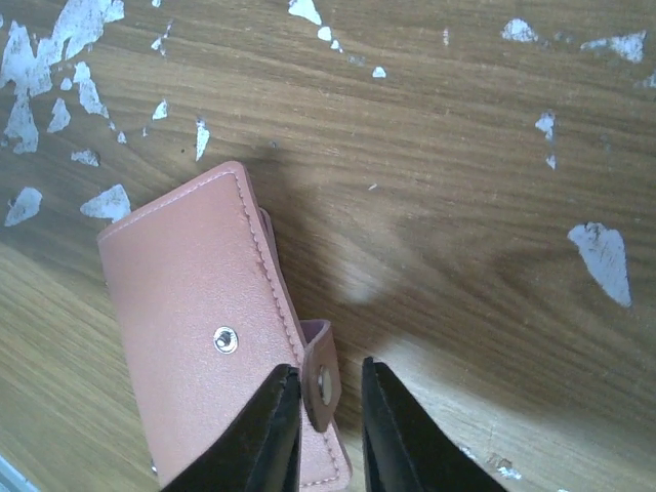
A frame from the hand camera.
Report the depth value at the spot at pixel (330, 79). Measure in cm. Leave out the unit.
12.8
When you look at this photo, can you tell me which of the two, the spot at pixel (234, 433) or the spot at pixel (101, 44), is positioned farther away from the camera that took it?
spot at pixel (101, 44)
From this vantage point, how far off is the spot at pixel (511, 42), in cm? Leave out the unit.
10.6
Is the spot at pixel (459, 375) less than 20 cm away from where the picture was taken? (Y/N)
Y.
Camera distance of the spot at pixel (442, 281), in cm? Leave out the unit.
11.9
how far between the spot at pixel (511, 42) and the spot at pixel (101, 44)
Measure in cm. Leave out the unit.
16.4
